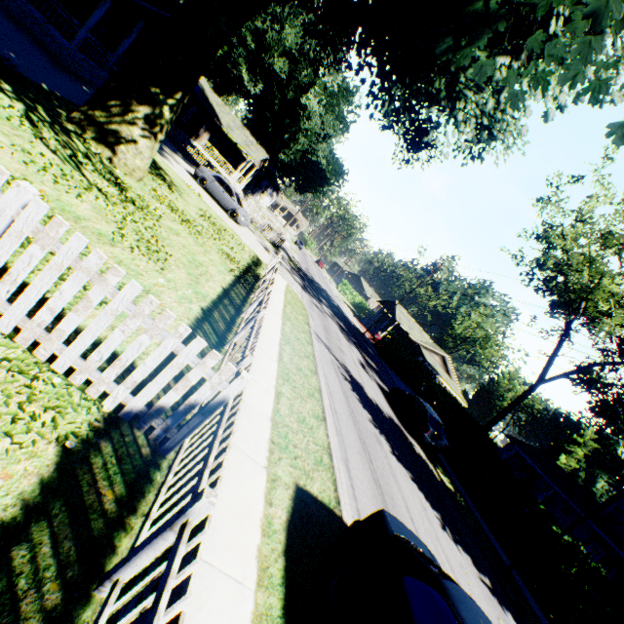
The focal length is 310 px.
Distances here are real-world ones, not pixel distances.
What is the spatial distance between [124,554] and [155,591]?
1.13 metres

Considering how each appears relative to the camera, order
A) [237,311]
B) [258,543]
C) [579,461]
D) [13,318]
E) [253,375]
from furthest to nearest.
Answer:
[579,461], [237,311], [253,375], [258,543], [13,318]

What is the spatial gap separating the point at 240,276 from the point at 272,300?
1825 mm

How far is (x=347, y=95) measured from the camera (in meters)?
40.6

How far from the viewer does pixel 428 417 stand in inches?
670

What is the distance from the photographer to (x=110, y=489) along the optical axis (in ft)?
10.3

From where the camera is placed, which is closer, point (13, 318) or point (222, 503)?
point (13, 318)

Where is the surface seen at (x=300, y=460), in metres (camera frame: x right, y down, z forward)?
(-0.22, 2.93, 6.15)

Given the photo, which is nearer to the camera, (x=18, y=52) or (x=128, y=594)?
(x=128, y=594)

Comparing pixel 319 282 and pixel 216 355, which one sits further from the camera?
pixel 319 282

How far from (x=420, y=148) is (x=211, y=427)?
24.9 meters

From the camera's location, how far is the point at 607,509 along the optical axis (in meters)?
27.8

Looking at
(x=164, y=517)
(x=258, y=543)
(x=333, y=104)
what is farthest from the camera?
(x=333, y=104)

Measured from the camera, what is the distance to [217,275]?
425 inches

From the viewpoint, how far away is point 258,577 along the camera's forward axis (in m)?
3.61

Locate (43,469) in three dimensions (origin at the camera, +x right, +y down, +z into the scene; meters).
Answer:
(-2.44, 1.43, 2.83)

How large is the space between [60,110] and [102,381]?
11668 mm

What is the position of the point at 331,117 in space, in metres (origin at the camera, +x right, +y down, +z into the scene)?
(2.61, -25.42, 40.78)

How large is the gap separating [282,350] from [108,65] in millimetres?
18808

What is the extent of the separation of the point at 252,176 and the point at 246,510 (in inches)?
1947

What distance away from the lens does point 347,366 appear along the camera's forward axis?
1706 centimetres

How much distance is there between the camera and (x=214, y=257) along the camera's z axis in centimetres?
1195

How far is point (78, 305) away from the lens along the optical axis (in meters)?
3.33
